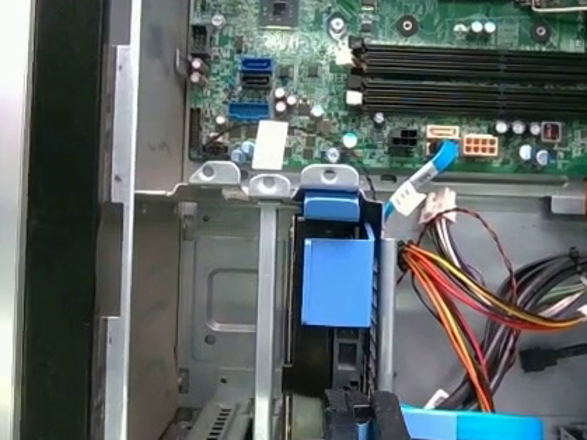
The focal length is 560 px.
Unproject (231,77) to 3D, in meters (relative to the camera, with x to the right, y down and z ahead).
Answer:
(-0.034, -0.079, 0.306)

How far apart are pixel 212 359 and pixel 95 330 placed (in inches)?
6.96

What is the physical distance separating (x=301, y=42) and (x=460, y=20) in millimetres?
90

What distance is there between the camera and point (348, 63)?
0.288 metres

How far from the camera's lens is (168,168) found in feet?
0.937

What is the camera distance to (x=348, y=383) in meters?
0.171

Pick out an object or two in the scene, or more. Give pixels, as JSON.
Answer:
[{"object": "cables", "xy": [493, 296]}]

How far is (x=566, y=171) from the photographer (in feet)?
0.983

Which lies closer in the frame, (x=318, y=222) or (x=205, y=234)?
(x=318, y=222)

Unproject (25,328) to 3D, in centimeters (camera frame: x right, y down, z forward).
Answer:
(-7.2, 2.9, 15.5)

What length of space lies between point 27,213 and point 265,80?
173 mm

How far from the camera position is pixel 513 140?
299 mm

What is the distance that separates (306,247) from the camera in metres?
0.165

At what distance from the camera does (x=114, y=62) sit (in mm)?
158

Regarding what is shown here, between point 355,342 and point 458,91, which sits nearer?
point 355,342

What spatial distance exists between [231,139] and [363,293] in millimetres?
164

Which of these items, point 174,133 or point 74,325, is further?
point 174,133

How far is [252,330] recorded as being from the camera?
0.325 metres
